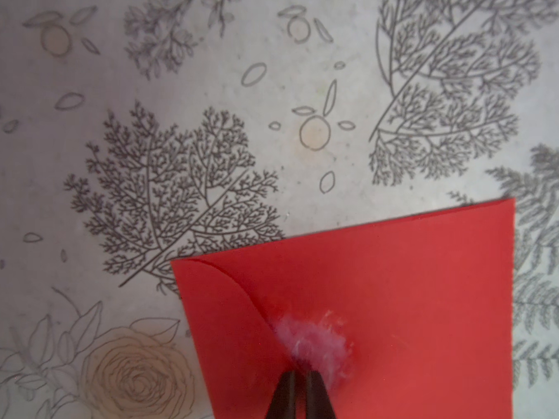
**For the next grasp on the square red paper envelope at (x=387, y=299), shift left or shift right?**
Right, no doubt.

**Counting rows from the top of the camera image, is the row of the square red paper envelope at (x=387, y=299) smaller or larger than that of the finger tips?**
The row number is smaller for the square red paper envelope at (x=387, y=299).

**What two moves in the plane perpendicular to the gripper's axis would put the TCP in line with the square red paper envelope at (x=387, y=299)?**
It's 2.6 centimetres to the right and 2.7 centimetres up in the gripper's frame.

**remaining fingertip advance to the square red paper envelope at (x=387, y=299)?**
0.7 centimetres in the pointing direction.

